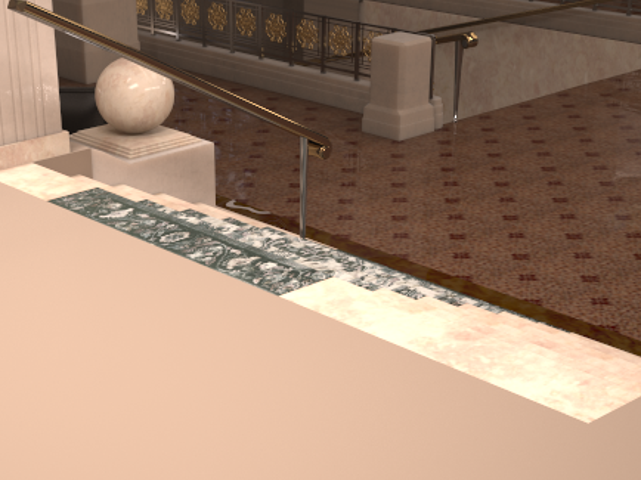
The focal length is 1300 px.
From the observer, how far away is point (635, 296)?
8.15 metres

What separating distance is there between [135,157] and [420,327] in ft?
10.8

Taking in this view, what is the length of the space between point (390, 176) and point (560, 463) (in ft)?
20.7

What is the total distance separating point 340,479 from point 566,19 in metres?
12.3

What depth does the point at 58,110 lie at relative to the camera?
7517 mm

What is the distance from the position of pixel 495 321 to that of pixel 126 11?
8.54m

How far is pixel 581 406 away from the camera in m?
4.62

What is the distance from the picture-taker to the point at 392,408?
4592mm

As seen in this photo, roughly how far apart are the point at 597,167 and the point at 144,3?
19.4ft

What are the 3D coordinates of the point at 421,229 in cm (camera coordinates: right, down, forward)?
(70, -6, 928)

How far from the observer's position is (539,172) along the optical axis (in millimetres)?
10547

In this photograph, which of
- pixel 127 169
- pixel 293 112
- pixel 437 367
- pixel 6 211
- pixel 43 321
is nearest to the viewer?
pixel 437 367

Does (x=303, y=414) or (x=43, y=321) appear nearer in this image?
(x=303, y=414)

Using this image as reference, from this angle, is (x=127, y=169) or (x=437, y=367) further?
(x=127, y=169)

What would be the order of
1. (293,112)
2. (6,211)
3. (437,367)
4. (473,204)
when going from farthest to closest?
(293,112) → (473,204) → (6,211) → (437,367)

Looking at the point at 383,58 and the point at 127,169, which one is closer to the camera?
the point at 127,169

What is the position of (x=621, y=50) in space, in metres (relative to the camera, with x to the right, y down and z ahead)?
(3.29, -2.05, 15.15)

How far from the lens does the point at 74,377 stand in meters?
4.80

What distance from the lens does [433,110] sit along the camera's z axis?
11619 mm

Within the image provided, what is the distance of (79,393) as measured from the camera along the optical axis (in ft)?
15.3

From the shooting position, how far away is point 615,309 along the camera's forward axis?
795 centimetres

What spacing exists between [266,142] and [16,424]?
23.3ft

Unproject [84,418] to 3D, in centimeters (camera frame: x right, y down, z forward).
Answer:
(-82, 62, 448)
